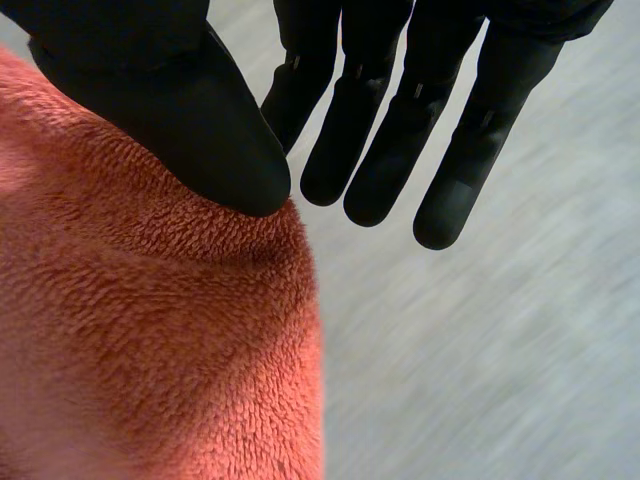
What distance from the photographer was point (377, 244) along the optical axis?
0.56 meters

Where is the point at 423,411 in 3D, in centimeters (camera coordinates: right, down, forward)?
(14.7, 24.0, 53.7)

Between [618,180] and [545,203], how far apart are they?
14.2cm

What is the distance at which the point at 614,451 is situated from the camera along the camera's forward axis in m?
0.57

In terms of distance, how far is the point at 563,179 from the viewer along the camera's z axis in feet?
2.02

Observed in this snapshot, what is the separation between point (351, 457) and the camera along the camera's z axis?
515 mm

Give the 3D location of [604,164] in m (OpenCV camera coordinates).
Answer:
(0.465, -0.117, 0.629)

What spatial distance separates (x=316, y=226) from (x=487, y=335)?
0.960 feet

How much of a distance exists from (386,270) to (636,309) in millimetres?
410

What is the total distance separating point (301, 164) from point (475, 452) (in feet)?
1.53

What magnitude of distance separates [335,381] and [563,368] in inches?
13.55

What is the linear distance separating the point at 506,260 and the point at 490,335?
0.11 metres

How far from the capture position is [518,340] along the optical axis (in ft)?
1.88

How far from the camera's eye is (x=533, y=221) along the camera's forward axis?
0.60 meters

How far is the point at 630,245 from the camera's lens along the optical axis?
62.0cm

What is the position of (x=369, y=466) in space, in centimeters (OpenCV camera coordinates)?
(7.0, 30.4, 51.7)

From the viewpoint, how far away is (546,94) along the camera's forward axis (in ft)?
2.06

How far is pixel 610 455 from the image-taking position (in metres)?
0.57
